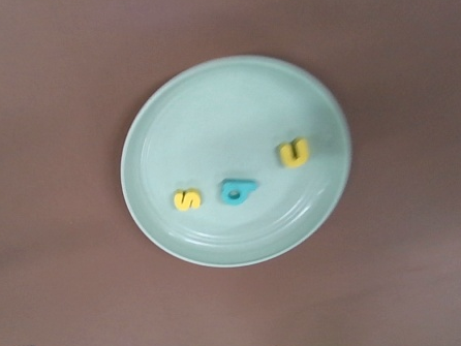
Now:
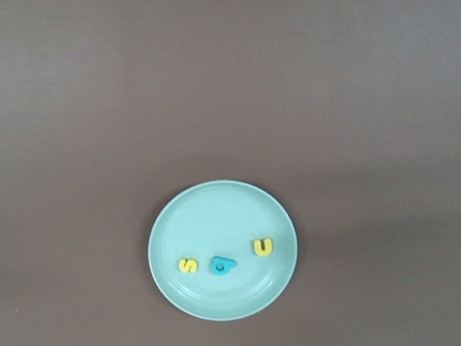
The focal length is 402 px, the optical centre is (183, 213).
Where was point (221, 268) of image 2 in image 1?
[236, 194]
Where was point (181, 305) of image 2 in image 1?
[188, 255]
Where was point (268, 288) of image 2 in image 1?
[308, 211]
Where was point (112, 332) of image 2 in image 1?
[105, 298]
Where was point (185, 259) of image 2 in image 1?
[182, 192]
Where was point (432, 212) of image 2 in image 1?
out of view
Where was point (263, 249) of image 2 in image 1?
[295, 157]
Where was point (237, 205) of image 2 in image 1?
[246, 95]
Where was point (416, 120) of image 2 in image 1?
out of view
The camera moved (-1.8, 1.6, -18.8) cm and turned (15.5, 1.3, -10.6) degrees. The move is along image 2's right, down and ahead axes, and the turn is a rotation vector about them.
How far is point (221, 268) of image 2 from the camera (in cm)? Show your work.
Same point in image 1: (236, 194)
Lens distortion: small
With the camera's turn undone = (236, 194) rotated by (-15.5, -1.3, 10.6) degrees = (220, 313)
Parallax in y = 313 - 268 = 45 px
Pixels from centre = 313 - 213 = 100 px
Depth = (focal length * move down - pixels from centre * move ahead) / parallax = (402 * 1.6 - 100 * (-18.8)) / 45 = (643.2 - (-1880)) / 45 = 2523.2 / 45 = 56.1 cm
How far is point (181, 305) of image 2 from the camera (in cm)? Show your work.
Same point in image 1: (188, 255)
Lens distortion: small
With the camera's turn undone = (188, 255) rotated by (-15.5, -1.3, 10.6) degrees = (160, 370)
Parallax in y = 370 - 305 = 65 px
Pixels from centre = 370 - 213 = 157 px
Depth = (focal length * move down - pixels from centre * move ahead) / parallax = (402 * 1.6 - 157 * (-18.8)) / 65 = (643.2 - (-2951.6)) / 65 = 3594.8 / 65 = 55.3 cm
